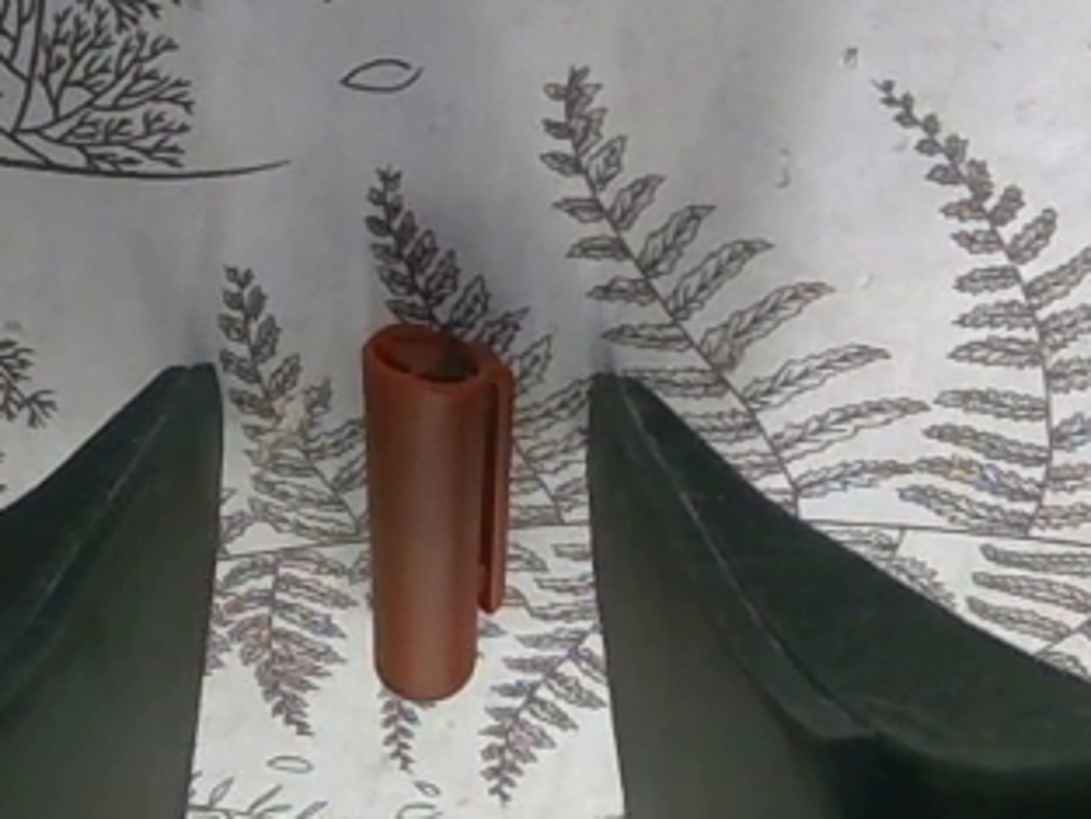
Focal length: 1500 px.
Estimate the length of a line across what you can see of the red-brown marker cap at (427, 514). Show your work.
Real size ≈ 1.4 cm
Endpoints: (371, 514), (507, 514)
Apparent size = 507 − 371 = 136 px
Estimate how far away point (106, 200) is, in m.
0.14
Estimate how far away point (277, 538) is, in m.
0.16
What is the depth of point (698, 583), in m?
0.09
